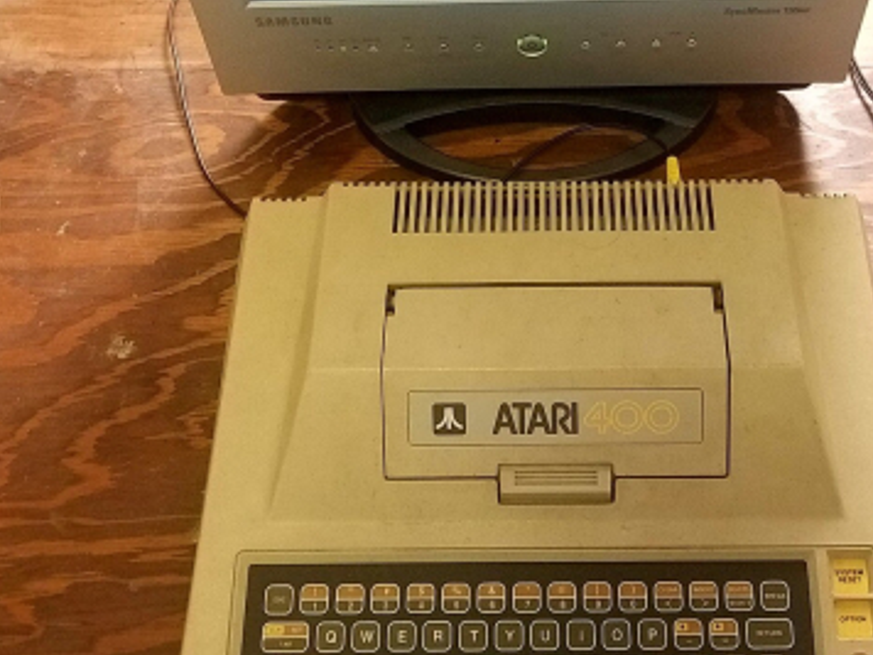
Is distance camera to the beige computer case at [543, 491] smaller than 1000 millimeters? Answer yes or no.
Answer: yes
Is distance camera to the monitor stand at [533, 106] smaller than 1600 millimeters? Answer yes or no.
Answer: yes
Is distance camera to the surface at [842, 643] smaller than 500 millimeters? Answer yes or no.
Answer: no
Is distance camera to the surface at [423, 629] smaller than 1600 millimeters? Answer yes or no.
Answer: yes
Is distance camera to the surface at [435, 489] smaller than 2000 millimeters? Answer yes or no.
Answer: yes
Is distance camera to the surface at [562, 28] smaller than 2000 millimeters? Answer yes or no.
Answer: yes
